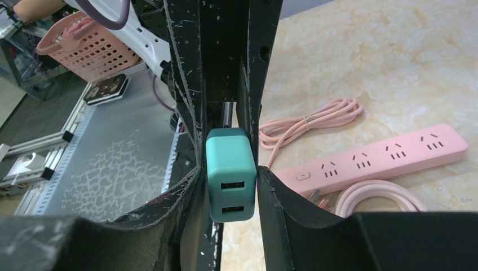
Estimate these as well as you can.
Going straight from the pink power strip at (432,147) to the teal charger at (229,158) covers 28.9 cm.
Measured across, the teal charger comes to 2.5 cm.
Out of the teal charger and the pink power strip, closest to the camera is the teal charger.
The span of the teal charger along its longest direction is 5.5 cm.
